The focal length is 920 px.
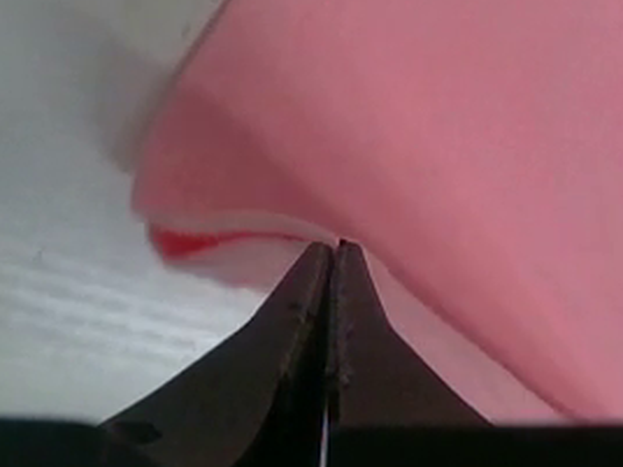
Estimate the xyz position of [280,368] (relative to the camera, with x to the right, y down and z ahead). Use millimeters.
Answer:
(-3, 14, 96)

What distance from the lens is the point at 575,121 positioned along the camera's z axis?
257mm

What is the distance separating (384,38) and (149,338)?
91 mm

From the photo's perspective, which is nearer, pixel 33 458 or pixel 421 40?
pixel 33 458

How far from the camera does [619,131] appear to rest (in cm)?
26.8

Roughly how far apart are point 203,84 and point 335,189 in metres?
0.046

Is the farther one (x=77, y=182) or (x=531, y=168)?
(x=531, y=168)

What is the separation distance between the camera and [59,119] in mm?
189

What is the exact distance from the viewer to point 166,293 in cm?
22.2

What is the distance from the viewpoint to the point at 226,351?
0.331 ft

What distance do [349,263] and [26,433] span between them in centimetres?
10.3

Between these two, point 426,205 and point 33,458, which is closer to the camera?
point 33,458

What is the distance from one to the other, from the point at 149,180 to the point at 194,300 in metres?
0.036

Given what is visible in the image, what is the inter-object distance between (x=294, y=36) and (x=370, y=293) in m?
0.096

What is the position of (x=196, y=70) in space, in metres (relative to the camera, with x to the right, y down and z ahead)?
(-0.025, -0.035, 0.197)

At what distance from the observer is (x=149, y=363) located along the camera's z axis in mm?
229

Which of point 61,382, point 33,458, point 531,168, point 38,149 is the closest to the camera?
point 33,458

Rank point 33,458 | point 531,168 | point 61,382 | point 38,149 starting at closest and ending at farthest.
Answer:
1. point 33,458
2. point 38,149
3. point 61,382
4. point 531,168

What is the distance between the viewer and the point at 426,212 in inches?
9.67

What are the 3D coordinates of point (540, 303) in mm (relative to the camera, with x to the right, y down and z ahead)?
(72, 22, 287)

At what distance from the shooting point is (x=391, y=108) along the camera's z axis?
224 mm

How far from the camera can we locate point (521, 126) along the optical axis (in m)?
0.248

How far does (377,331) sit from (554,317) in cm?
20.0
